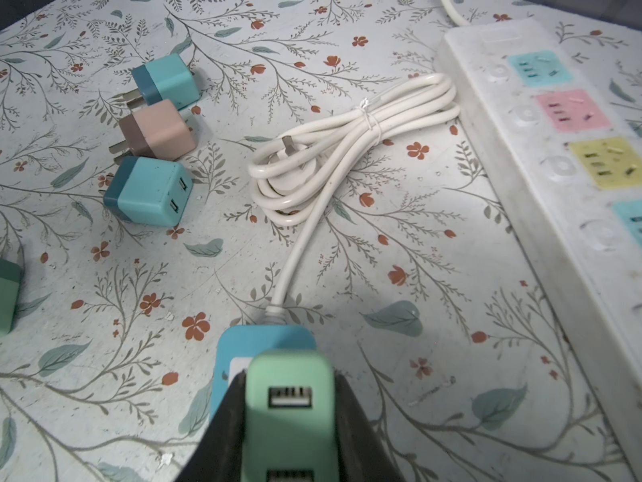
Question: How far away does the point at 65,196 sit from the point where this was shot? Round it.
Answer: 20 centimetres

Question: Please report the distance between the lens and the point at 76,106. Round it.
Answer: 24 centimetres

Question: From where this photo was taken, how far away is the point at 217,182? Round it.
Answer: 20 centimetres

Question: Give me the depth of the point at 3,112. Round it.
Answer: 23 centimetres

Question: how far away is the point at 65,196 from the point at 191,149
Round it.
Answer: 11 centimetres

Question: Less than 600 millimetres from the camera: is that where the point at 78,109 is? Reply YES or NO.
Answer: YES

